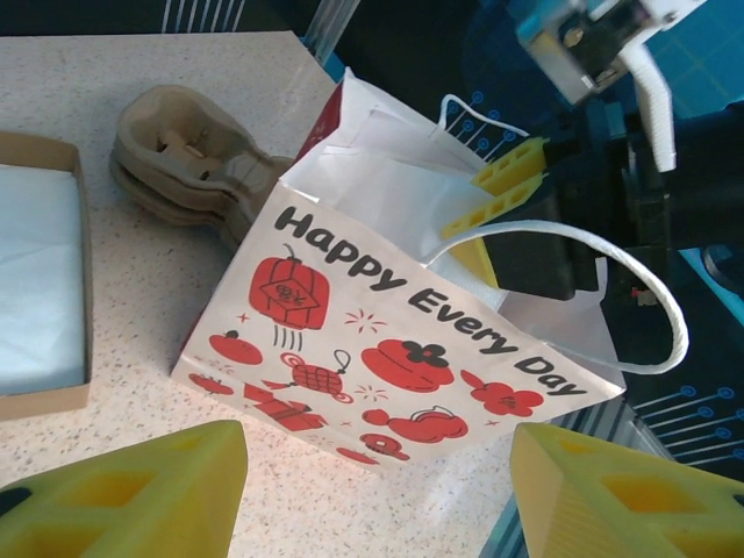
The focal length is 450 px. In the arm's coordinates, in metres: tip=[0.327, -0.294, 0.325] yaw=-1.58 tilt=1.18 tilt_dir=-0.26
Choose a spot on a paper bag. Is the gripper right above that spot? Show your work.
Paper bag: at (384, 349)
Where the gripper would land: (143, 557)
Offset right in the picture ≈ 0.077 m
Offset up in the picture ≈ 0.098 m
Picture right, in the arm's axes = (cos(yaw), sin(yaw)) = (cos(-1.58), sin(-1.58)) = (-0.009, -1.000)
Picture up, in the arm's axes = (-sin(yaw), cos(yaw)) = (1.000, -0.009)
Move = offset right × picture right + offset up × picture up = 0.077 × (-0.009, -1.000) + 0.098 × (1.000, -0.009) = (0.097, -0.078) m
New position = tip + move = (0.327, -0.294) + (0.097, -0.078) = (0.424, -0.372) m
Length of the move = √(0.097² + (-0.078)²) = 0.124 m
Lined up (within 0.02 m)? 0.124 ≥ 0.02, so no
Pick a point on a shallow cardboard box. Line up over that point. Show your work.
Shallow cardboard box: at (84, 292)
Where the gripper would land: (143, 557)
Offset right in the picture ≈ -0.097 m
Offset up in the picture ≈ 0.163 m
Picture right, in the arm's axes = (cos(yaw), sin(yaw)) = (cos(-1.58), sin(-1.58)) = (-0.009, -1.000)
Picture up, in the arm's axes = (-sin(yaw), cos(yaw)) = (1.000, -0.009)
Move = offset right × picture right + offset up × picture up = -0.097 × (-0.009, -1.000) + 0.163 × (1.000, -0.009) = (0.164, 0.096) m
New position = tip + move = (0.327, -0.294) + (0.164, 0.096) = (0.491, -0.198) m
Length of the move = √(0.164² + 0.096²) = 0.190 m
Lined up before the move (within 0.02 m)? 0.190 ≥ 0.02, so no
